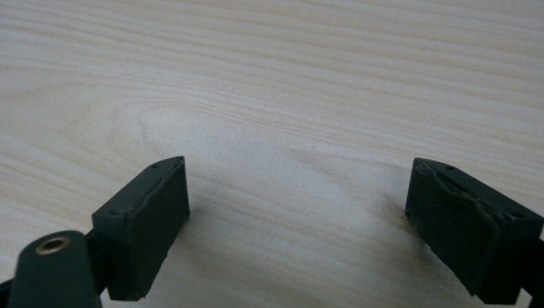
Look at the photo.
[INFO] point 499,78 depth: 13.5 cm
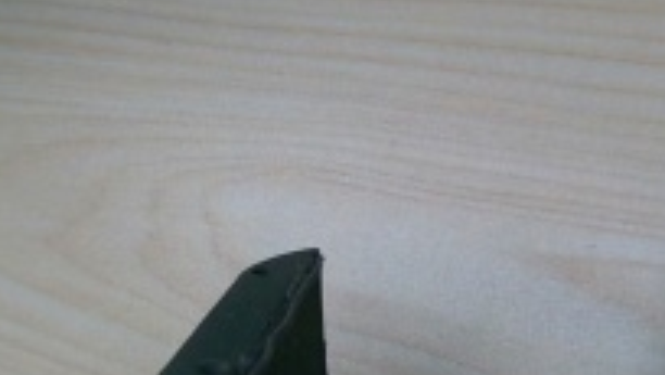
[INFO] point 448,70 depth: 15.6 cm
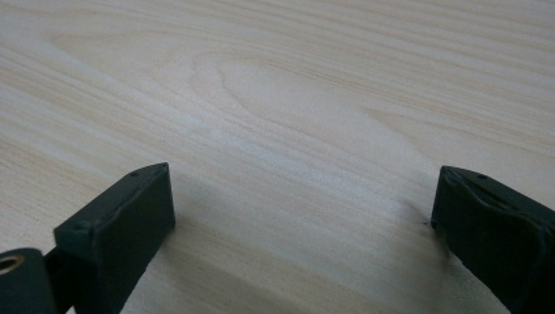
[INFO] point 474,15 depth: 15.3 cm
